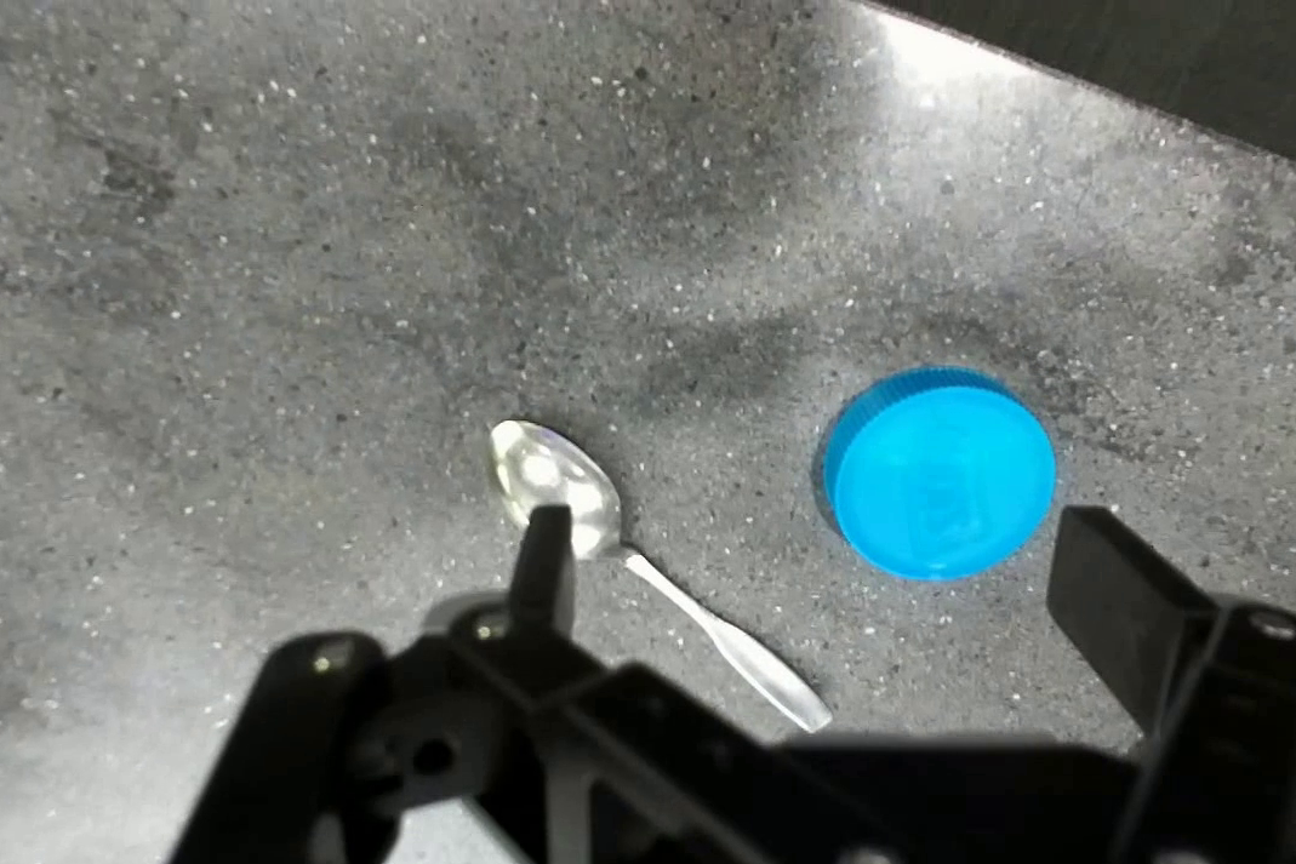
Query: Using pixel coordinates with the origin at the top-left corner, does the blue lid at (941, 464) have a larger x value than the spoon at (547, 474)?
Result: yes
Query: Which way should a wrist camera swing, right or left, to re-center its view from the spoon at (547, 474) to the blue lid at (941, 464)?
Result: right
